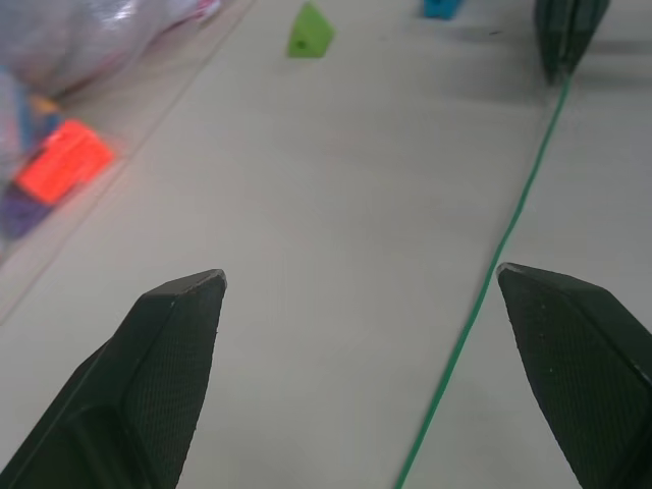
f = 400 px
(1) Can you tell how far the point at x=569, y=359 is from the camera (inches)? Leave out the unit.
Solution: 2.8
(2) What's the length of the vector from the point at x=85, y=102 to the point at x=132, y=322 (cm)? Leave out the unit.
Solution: 37.6
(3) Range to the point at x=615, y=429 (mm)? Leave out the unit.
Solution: 62
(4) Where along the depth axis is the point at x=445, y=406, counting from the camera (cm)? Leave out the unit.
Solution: 16.4
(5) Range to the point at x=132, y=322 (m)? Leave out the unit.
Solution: 0.068
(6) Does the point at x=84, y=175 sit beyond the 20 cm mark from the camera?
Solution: yep
